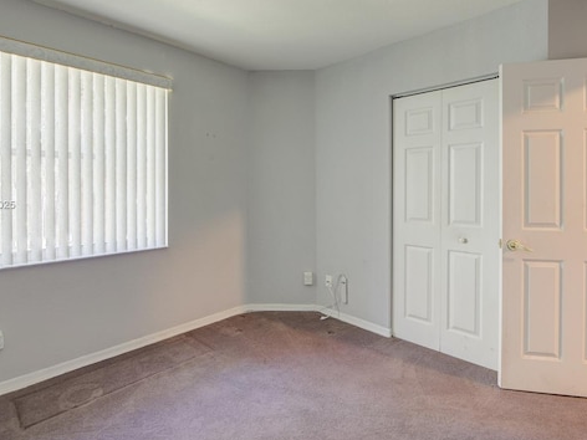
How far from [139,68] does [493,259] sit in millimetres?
3017

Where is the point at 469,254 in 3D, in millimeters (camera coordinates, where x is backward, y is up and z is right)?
(-2934, -250, 1303)

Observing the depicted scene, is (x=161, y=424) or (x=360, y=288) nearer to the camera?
(x=161, y=424)

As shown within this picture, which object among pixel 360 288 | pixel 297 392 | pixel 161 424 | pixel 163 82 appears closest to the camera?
pixel 161 424

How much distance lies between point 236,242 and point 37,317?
6.08ft

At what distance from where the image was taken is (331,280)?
3798 millimetres

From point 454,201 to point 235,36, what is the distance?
2.15 metres

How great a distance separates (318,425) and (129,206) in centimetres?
200

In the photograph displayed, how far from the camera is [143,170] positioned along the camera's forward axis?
9.30 ft

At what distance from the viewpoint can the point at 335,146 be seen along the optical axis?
3680 millimetres

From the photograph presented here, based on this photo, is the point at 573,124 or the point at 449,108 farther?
the point at 449,108

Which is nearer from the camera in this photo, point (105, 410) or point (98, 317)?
point (105, 410)

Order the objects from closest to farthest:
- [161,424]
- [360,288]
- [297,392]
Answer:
[161,424] < [297,392] < [360,288]

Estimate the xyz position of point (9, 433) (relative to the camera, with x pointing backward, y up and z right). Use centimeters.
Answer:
(-179, -111, -148)

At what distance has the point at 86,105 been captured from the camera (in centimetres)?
242

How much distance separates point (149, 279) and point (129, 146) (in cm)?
109

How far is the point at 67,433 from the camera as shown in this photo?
1833mm

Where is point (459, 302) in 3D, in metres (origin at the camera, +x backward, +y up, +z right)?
(-2.99, -0.63, 1.25)

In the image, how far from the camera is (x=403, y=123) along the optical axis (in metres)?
3.22

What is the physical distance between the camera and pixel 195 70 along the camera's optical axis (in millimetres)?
3201

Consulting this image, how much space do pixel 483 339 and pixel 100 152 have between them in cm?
311

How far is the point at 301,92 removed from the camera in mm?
3790

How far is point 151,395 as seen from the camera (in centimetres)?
223
